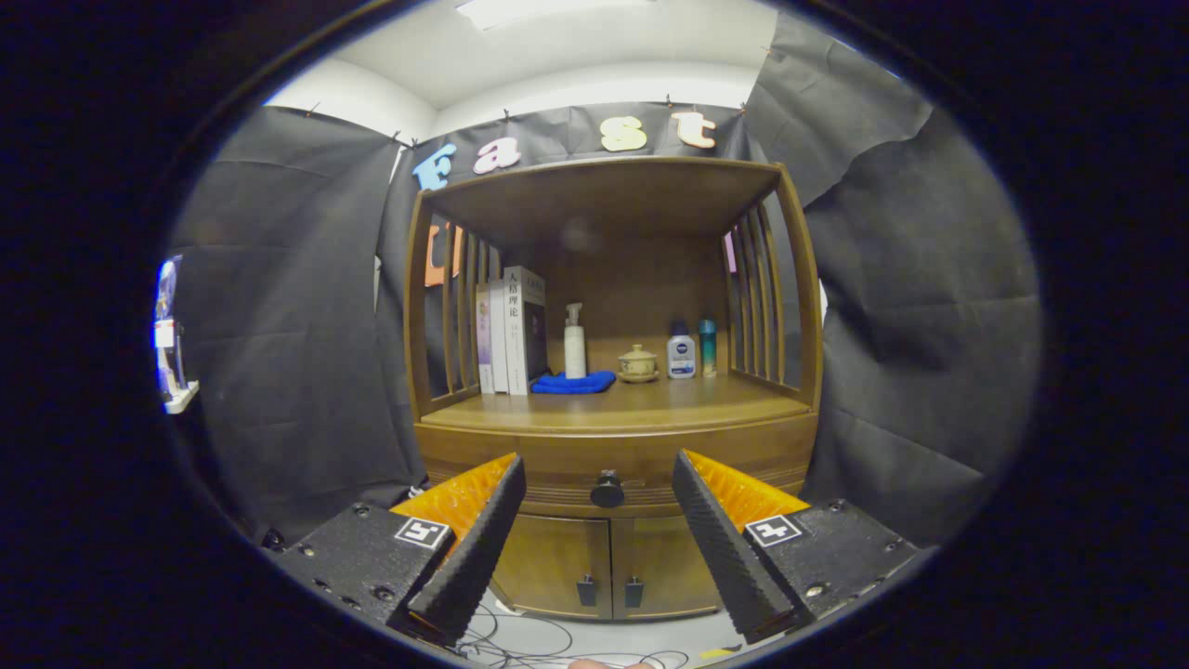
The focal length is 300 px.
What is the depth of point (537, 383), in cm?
55.4
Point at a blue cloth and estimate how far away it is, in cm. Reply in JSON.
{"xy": [551, 384], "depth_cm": 53.7}
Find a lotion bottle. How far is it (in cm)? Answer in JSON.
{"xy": [576, 337], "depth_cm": 63.7}
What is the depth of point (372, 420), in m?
0.853
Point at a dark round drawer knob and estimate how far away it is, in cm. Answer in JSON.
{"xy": [608, 491], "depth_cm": 26.9}
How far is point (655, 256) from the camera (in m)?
0.659
